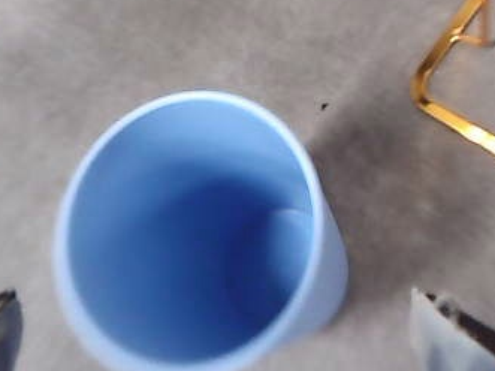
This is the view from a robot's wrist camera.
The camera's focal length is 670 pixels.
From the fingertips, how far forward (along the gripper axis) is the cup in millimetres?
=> Approximately 131 mm
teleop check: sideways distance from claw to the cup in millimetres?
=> Left: 12 mm
